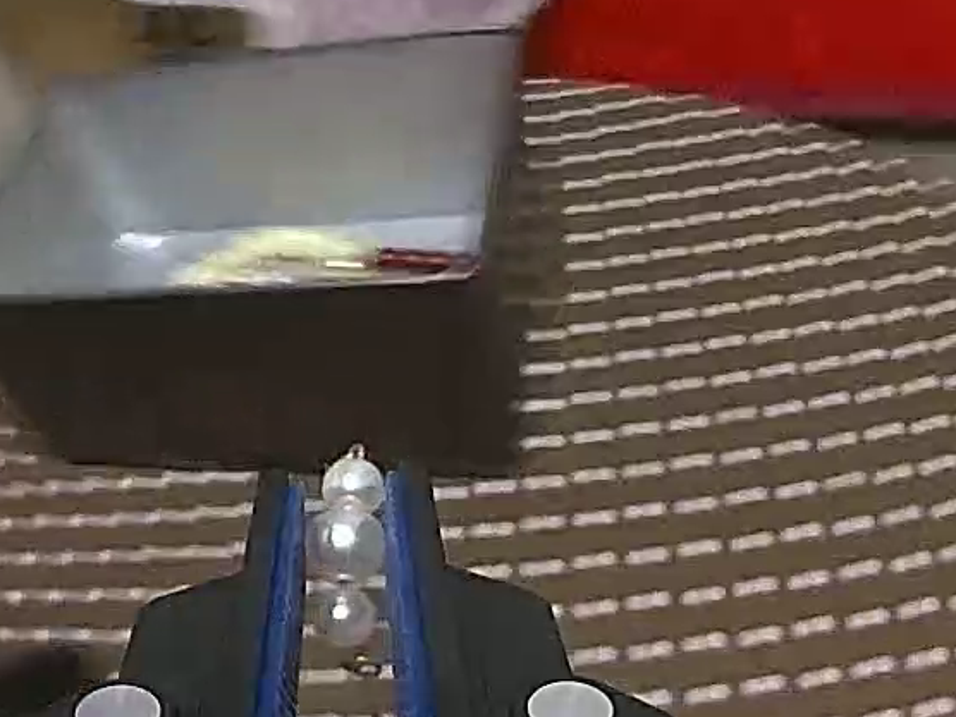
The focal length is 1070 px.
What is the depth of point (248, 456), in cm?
27.3
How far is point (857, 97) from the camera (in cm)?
121.6
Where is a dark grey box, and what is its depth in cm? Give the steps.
Location: (387, 147)
Opposite edges: (226, 468), (229, 56)
Span in the image = sqrt((229 - 226)^2 + (468 - 56)^2) = 412 px
Physical span ≈ 11.7 cm
Depth = focal length * physical span / span in the image = 1070 * 11.7 / 412 = 30.4 cm
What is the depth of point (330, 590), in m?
0.119
